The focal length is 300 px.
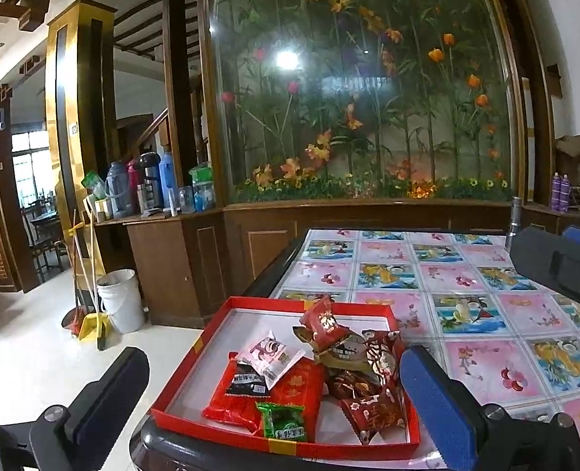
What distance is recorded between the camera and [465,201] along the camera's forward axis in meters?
1.455

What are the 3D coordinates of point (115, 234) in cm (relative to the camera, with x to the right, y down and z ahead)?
(-126.5, -2.7, 191.1)

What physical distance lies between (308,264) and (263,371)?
1.432 ft

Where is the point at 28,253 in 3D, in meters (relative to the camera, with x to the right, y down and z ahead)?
(-3.065, 0.126, 2.504)

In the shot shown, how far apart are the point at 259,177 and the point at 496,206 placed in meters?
1.374

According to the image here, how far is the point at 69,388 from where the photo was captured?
44.92 inches

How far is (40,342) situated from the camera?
1531 millimetres

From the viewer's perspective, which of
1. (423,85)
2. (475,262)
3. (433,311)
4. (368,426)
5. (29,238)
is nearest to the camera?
(368,426)

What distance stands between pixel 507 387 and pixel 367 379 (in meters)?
0.190

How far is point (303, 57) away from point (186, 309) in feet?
5.344

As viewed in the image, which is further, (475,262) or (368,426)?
(475,262)

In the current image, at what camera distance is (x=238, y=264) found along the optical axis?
175.4 cm

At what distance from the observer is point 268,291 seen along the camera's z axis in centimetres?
58.2

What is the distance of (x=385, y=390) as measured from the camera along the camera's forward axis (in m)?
0.265

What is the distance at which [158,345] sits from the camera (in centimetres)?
157.5

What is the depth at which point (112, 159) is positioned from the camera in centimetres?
194.2

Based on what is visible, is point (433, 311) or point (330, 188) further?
point (330, 188)

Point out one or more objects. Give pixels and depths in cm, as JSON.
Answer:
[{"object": "floral tablecloth", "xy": [473, 282], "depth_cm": 53.1}, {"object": "white bucket", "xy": [122, 299], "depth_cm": 167.0}, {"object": "red tray", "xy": [191, 356], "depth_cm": 32.9}]
